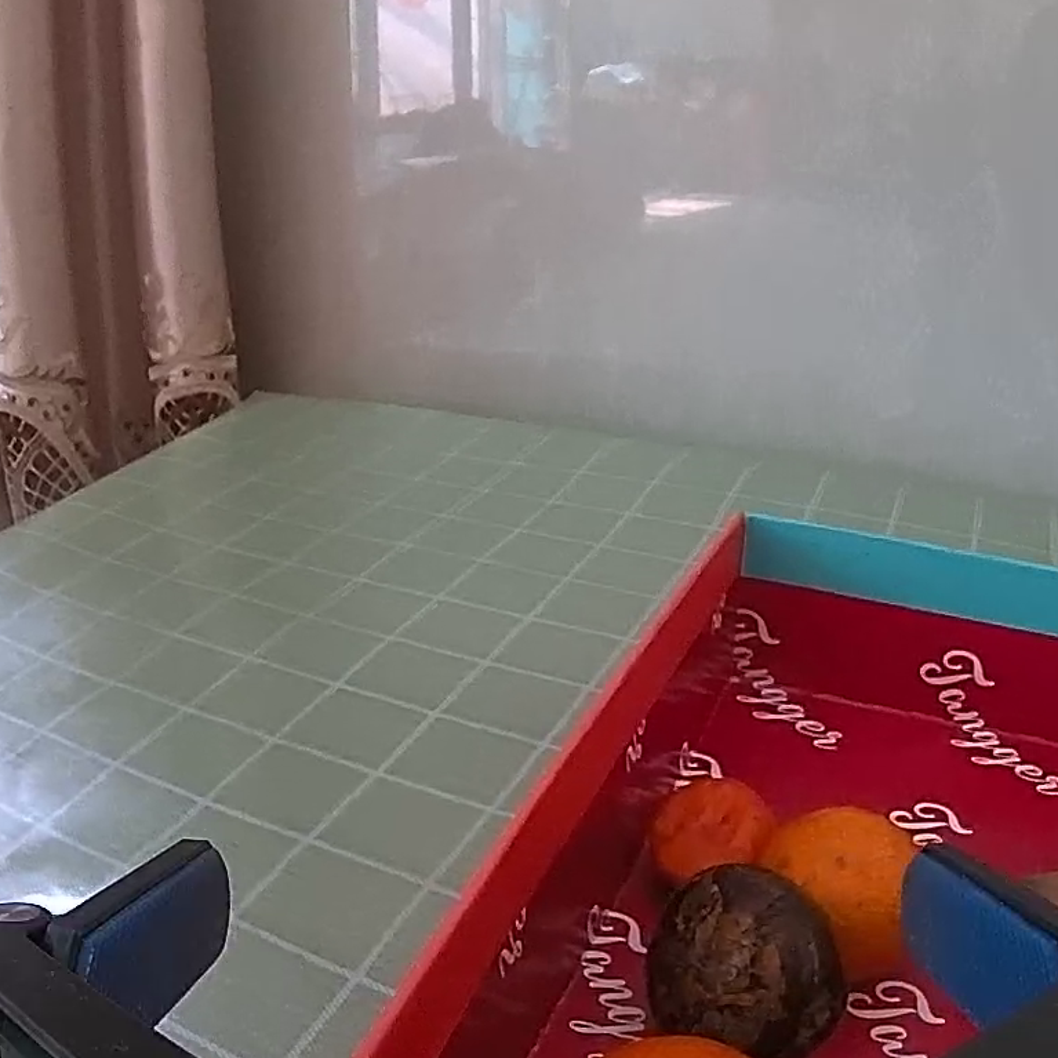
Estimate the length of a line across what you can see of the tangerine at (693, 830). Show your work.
True size ~ 3.0 cm
Edges: (648, 847), (768, 804)
Apparent size = sqrt((768 - 648)**2 + (847 - 804)**2) = 127 px
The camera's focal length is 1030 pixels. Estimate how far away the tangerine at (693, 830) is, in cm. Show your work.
Distance from the camera = focal length * true size / apparent size = 1030 * 3.0 / 127 = 24.3 cm
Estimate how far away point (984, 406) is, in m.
0.491
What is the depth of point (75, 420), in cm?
59.4
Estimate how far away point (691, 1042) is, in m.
0.163
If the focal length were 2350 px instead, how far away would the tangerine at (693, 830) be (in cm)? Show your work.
Distance from the camera = focal length * true size / apparent size = 2350 * 3.0 / 127 = 55.5 cm
